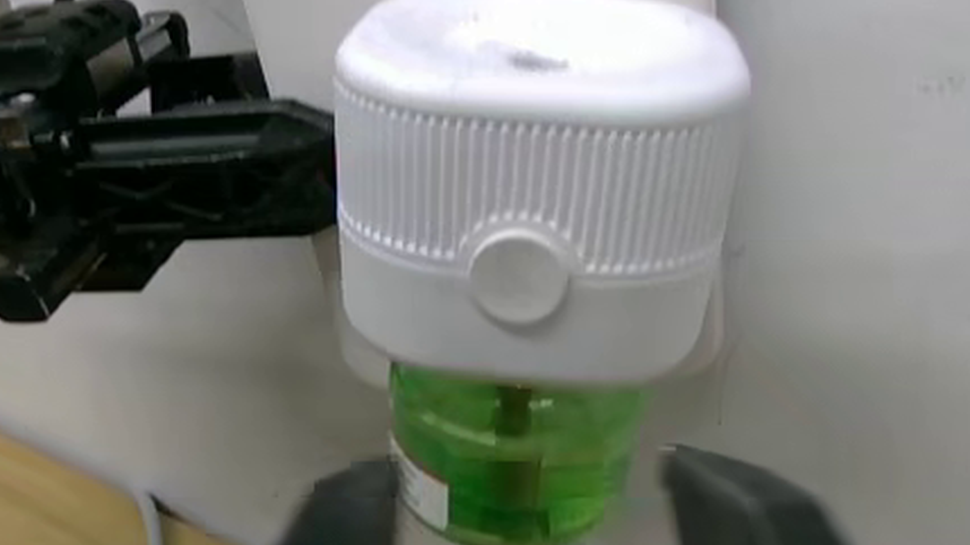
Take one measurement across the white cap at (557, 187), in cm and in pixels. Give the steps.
True size ≈ 4.9 cm
Opposite edges: (340, 171), (728, 200)
Size in pixels = √((728 - 340)² + (200 - 171)²) = 389 px
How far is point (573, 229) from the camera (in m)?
0.104
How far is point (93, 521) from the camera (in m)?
0.453
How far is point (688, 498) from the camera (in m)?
0.094
